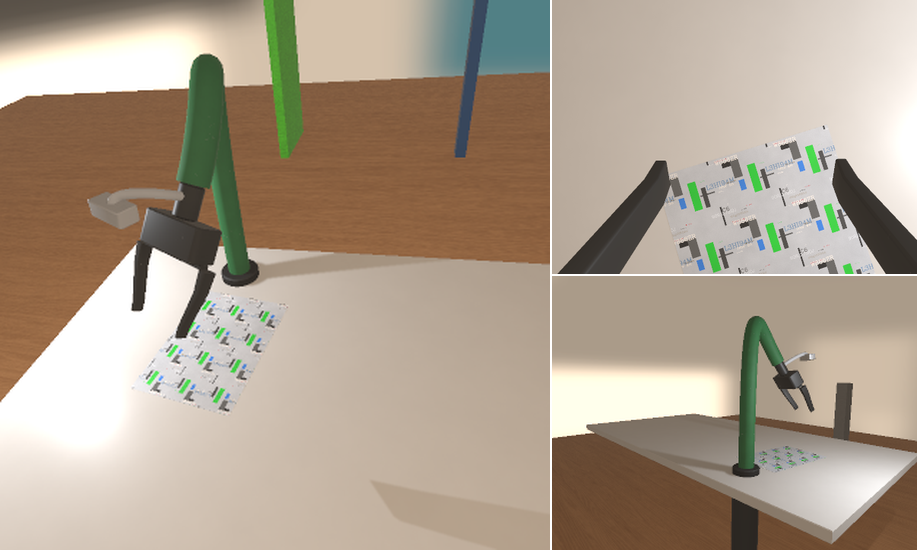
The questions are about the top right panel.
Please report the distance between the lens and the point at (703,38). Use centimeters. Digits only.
38.6
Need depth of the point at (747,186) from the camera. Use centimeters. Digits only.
37.3
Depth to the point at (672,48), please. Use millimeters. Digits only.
385
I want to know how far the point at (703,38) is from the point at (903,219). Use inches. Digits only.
12.6
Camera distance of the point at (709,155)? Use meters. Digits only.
0.376
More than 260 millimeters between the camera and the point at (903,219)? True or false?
true
